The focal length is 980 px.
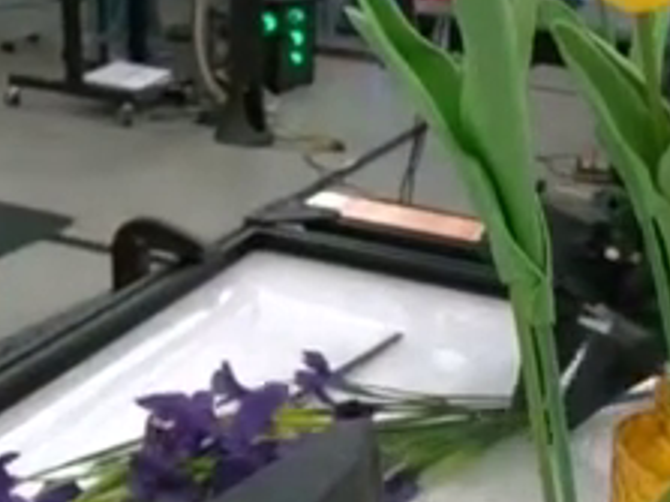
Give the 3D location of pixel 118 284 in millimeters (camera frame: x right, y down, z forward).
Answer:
(-161, 27, 789)

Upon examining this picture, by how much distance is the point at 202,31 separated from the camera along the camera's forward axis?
4.999 meters

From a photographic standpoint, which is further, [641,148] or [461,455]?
[461,455]

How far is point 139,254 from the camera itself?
779mm

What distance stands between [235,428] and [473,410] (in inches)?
5.43

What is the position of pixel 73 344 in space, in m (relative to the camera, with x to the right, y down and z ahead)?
(-0.157, 0.059, 0.633)

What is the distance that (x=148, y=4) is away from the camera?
5.086 metres

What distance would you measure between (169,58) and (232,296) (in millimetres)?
4697

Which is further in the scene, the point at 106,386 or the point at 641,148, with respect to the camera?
the point at 106,386

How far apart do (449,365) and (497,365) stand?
33 millimetres

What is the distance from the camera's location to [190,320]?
699mm

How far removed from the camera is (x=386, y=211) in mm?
920

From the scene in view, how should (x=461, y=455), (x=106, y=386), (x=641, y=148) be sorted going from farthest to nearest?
1. (x=106, y=386)
2. (x=461, y=455)
3. (x=641, y=148)

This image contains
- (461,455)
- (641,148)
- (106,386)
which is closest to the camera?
(641,148)

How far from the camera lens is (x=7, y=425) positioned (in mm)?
565

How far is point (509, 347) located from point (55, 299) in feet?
7.923

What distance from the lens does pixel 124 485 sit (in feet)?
1.516

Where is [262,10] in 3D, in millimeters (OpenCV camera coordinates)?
(-305, -1090, 4648)

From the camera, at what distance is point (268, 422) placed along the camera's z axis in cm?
48.8

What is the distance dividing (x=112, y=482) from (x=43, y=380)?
16.0cm

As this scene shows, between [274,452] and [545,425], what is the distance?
0.214m

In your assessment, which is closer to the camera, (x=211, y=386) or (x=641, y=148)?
(x=641, y=148)

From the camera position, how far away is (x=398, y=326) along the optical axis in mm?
700
